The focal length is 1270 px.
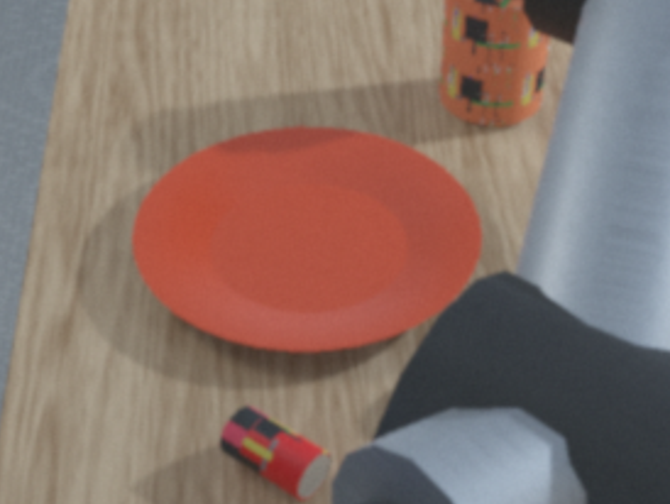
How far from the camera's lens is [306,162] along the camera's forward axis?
39.15 inches

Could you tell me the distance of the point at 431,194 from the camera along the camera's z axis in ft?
3.144

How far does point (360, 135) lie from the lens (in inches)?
39.58

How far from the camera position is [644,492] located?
12.83 inches

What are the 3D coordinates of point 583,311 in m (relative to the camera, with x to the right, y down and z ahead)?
(0.074, 0.018, 0.373)

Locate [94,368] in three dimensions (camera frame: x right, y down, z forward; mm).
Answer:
(-158, 77, 842)

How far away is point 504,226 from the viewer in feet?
3.123

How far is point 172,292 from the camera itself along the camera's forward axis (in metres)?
0.872

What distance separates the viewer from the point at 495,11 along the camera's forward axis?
3.191 feet

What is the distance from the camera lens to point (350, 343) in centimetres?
82.9

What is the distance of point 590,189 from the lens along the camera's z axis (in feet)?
1.320

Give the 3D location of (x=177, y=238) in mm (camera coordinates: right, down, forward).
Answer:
(-113, -9, 924)
